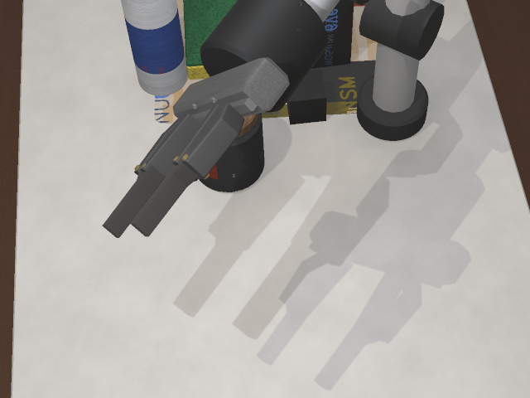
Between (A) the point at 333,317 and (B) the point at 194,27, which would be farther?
(B) the point at 194,27

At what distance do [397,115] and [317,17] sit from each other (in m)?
0.421

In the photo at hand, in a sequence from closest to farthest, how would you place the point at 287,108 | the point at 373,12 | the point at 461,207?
the point at 373,12, the point at 461,207, the point at 287,108

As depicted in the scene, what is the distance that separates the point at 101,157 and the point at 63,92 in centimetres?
11.1

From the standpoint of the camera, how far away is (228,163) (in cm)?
107.0

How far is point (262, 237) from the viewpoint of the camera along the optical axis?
1.090m

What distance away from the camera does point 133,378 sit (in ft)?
3.300

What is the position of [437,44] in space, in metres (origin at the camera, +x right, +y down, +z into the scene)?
(0.211, -0.188, 1.231)

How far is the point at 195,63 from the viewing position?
1.187 meters

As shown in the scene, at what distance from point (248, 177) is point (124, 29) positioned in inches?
11.50

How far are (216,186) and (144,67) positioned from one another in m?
0.171

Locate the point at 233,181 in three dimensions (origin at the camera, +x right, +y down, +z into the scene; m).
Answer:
(-0.035, -0.019, 1.099)

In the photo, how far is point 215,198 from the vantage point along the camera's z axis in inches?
44.07

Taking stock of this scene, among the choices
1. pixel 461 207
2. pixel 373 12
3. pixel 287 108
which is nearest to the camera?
pixel 373 12

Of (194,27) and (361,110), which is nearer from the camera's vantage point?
(361,110)

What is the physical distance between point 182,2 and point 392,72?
1.111 ft

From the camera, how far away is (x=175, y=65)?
1.168 metres

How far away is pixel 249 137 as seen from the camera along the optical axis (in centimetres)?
105.0

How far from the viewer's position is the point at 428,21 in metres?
1.004

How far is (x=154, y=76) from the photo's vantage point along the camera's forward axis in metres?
1.172

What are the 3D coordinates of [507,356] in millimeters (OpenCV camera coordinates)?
(241, 156, 1005)

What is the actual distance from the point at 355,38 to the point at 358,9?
49 millimetres
